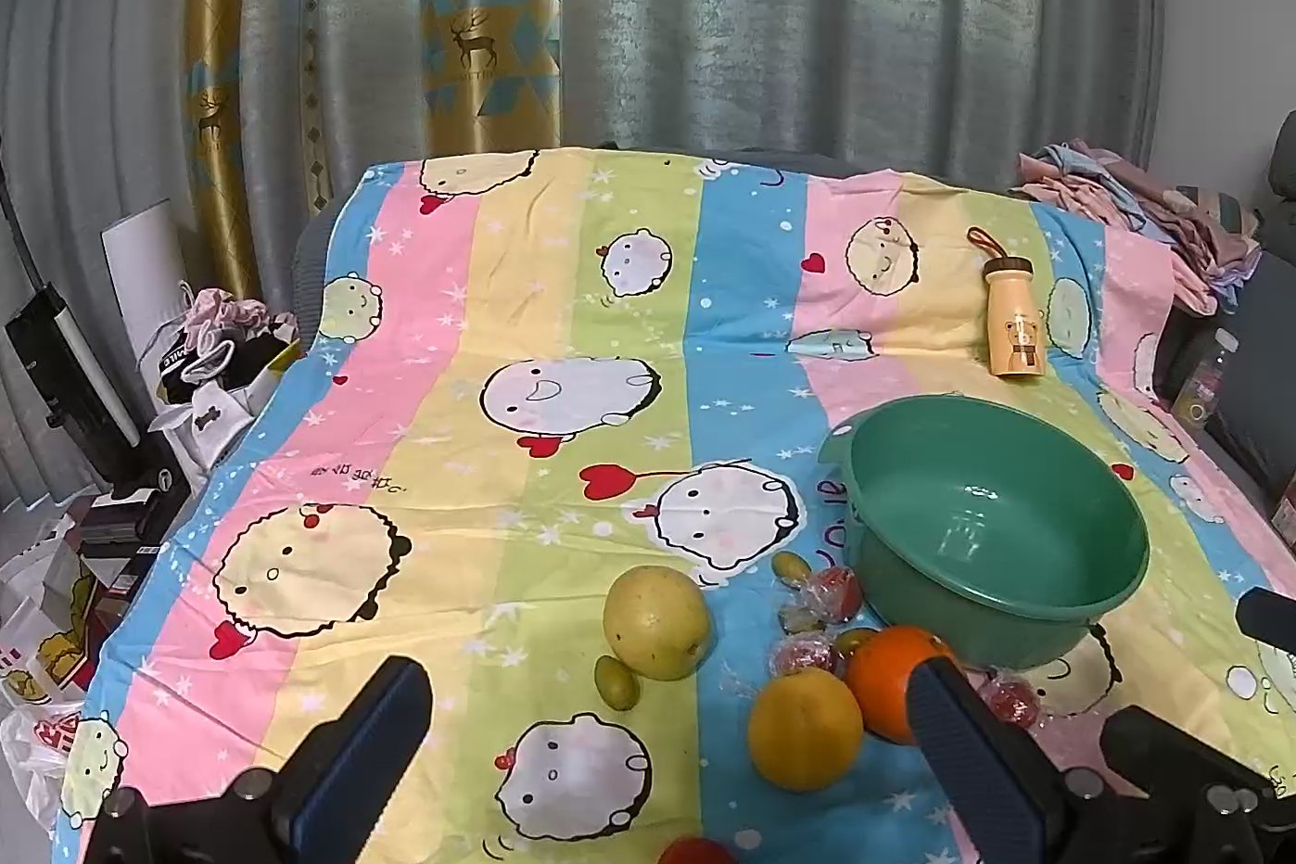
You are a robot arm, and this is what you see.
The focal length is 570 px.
Question: In this photo, which edge of the big green-yellow fruit seen at (655, 619) faces toward the orange seen at (877, 673): left or right?
Answer: right

Question: Suppose wrapping paper unrolled sideways across the frame reached the big green-yellow fruit seen at (655, 619) first and the yellow bottle seen at (1016, 338) second. Which edge, left or right, did it start at?
Answer: left

Question: Looking at a transparency of this image from the side where it reads correctly, is the orange seen at (877, 673) to the left or right?
Answer: right

